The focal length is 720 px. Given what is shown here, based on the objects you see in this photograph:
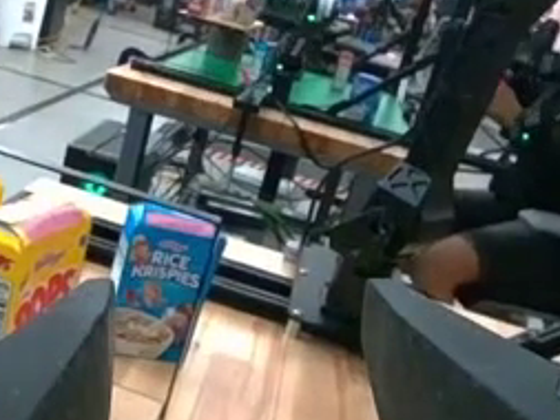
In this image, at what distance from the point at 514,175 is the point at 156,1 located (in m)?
3.950

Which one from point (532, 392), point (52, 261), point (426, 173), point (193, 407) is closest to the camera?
point (532, 392)

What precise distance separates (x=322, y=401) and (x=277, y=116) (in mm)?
1214

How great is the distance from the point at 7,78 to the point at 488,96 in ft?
14.932

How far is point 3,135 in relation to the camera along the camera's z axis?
11.655 feet

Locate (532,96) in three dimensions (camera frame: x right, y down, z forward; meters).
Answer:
(0.609, -0.281, 1.839)

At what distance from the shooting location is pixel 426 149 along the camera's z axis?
0.690m

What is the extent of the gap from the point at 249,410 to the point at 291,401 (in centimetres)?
4.7

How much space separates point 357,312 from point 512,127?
1309 millimetres

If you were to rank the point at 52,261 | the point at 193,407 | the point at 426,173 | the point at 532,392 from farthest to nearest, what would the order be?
1. the point at 426,173
2. the point at 193,407
3. the point at 52,261
4. the point at 532,392

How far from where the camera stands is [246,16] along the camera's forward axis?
2.046 meters

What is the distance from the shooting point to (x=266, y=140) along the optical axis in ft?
5.726

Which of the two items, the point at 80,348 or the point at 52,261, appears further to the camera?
the point at 52,261

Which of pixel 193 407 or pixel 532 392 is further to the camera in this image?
pixel 193 407

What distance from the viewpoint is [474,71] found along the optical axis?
2.129ft

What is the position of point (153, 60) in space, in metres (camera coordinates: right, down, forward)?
(-0.366, -0.431, 2.029)

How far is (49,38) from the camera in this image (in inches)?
214.32

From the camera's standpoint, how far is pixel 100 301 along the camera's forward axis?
0.307ft

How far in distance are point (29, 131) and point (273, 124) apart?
243.7 cm

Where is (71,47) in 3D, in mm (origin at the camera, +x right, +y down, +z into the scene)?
(-1681, -1314, 5588)

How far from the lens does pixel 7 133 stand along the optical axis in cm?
361.3

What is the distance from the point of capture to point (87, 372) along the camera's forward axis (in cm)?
8.2

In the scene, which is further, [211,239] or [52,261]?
[211,239]
